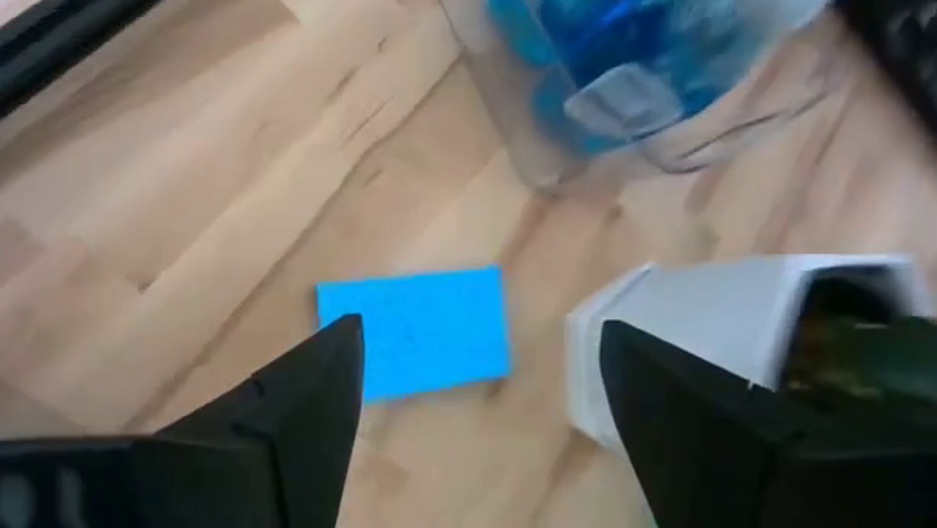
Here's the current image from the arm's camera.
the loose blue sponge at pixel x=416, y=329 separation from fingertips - 0.17 m.
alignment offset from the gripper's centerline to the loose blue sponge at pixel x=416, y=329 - Left 0.03 m, down 0.08 m.
